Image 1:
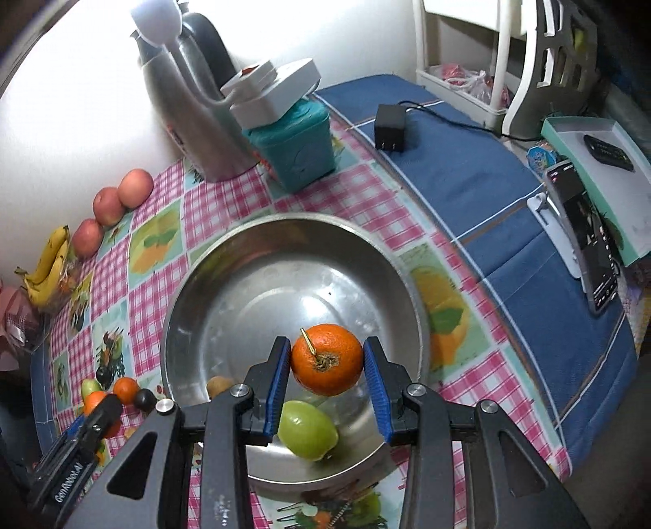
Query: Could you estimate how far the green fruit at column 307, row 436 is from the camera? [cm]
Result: 14.6 cm
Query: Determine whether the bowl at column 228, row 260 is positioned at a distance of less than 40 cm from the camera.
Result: yes
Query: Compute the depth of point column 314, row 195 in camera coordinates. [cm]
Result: 27.3 cm
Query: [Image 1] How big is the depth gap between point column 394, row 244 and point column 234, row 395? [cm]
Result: 15.8 cm
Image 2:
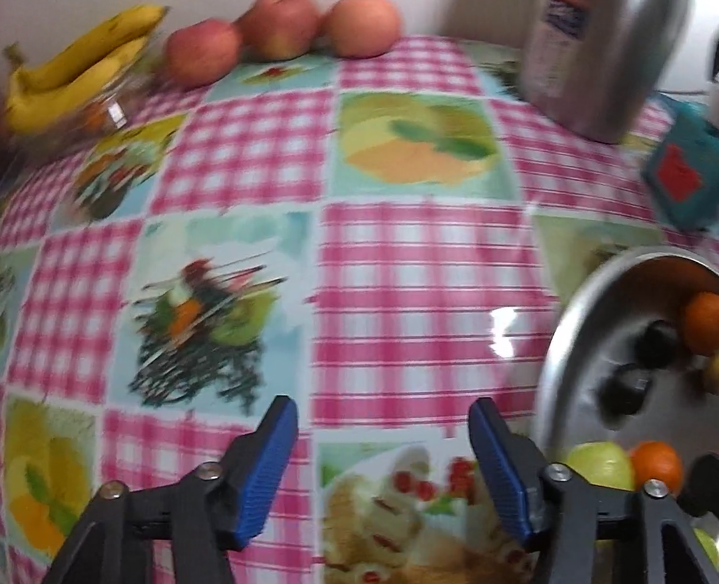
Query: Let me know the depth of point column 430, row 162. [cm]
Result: 21.3 cm
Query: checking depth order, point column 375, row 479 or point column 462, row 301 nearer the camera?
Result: point column 375, row 479
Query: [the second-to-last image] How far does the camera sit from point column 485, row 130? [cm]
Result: 26.5 cm
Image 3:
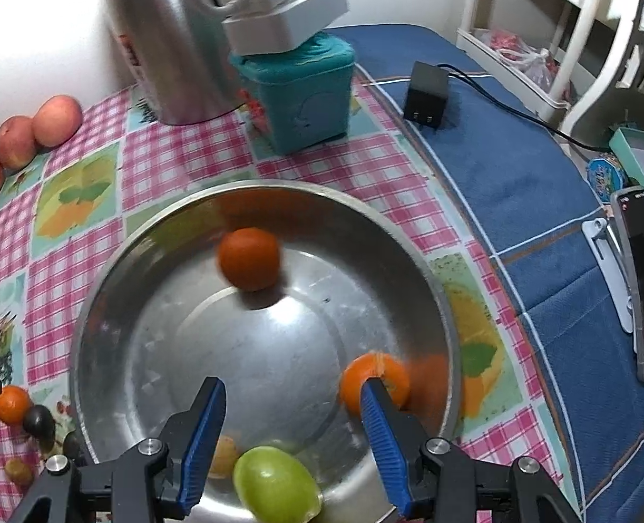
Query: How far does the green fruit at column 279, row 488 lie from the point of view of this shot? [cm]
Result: 12.5 cm
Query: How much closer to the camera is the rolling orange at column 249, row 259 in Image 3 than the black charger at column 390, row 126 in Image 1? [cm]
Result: 6.4 cm
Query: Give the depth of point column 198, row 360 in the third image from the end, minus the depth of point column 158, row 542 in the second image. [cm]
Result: 9.3 cm
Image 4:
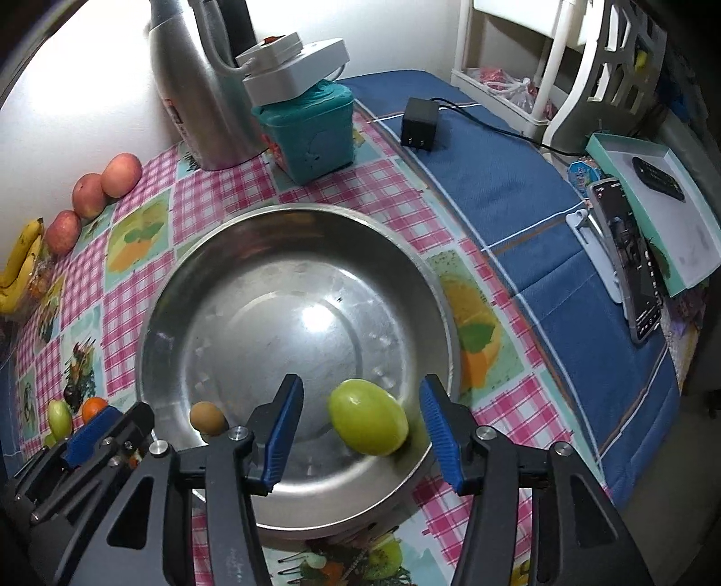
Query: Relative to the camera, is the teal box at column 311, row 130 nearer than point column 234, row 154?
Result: yes
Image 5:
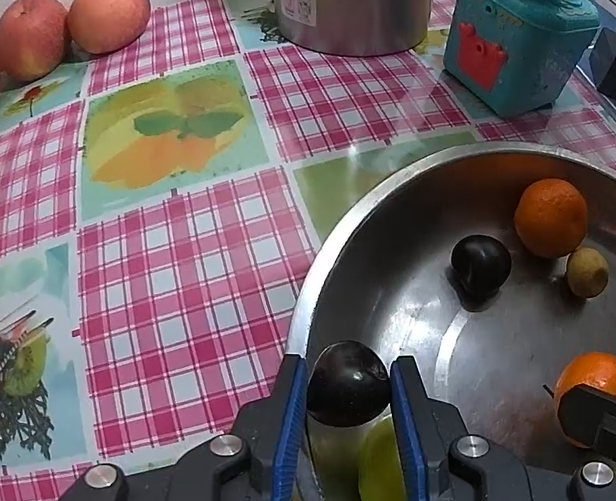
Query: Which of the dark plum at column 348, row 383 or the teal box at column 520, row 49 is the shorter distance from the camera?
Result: the dark plum
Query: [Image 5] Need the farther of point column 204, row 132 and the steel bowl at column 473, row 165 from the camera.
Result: point column 204, row 132
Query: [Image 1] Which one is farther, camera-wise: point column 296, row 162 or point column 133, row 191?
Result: point column 133, row 191
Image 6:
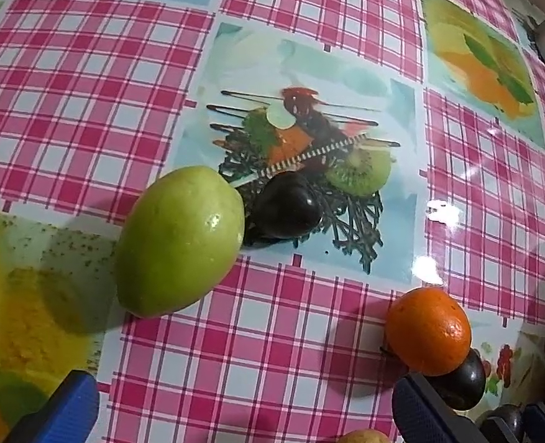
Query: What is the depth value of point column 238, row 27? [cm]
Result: 18.4 cm
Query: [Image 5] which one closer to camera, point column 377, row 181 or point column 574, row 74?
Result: point column 377, row 181
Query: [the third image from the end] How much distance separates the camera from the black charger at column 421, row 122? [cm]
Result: 23.6 cm
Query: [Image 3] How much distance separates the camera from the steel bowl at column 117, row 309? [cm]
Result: 18.5 cm
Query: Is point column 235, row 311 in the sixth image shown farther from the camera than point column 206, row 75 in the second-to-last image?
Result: no
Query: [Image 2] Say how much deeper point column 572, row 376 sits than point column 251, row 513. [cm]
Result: 7.2 cm
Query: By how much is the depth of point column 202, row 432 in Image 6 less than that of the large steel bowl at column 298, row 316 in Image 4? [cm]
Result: 7.9 cm
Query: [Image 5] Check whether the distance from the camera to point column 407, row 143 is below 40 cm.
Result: yes
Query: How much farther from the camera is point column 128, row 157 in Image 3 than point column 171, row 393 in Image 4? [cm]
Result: 9.9 cm
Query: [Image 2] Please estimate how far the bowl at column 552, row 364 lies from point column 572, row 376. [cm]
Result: 3.0 cm
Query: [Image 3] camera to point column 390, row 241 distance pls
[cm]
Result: 19.0 cm
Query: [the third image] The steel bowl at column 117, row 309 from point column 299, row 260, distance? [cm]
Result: 12.9 cm
